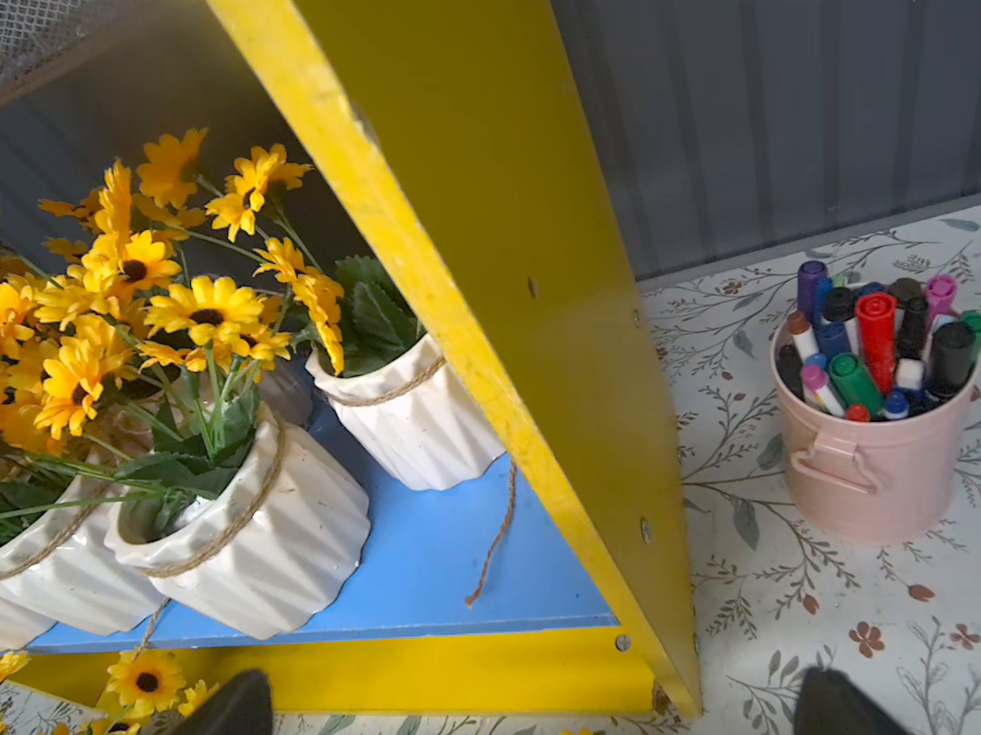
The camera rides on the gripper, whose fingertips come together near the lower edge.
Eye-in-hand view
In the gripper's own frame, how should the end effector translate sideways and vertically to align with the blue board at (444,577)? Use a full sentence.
In the tool frame, pointing the fingers straight at the blue board at (444,577) calls for a shift of 5.0 cm left and 10.8 cm down.

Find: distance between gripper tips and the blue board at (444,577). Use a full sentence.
The blue board at (444,577) lies roughly 18.2 cm from the fingertips.

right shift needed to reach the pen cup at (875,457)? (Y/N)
Y

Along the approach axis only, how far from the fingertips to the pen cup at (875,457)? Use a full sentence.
The pen cup at (875,457) lies ahead of the gripper tips, along the gripper axis, by 17.6 cm.

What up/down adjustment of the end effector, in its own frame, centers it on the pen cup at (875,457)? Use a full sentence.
The up/down offset of the pen cup at (875,457) from the tool axis, in the end effector's frame, is 6.8 cm down.

